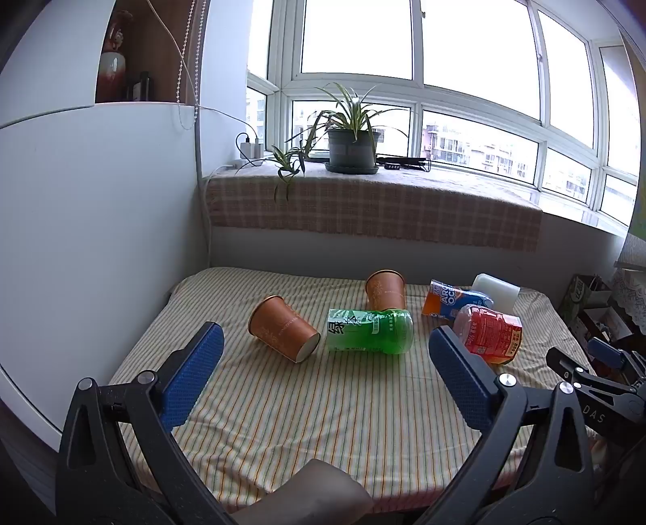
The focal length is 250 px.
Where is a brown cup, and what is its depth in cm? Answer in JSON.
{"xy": [283, 333], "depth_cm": 30.7}
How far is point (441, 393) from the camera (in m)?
0.267
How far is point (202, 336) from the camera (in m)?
0.092
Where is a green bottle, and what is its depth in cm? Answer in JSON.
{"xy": [370, 331], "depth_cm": 31.4}
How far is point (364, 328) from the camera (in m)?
0.316
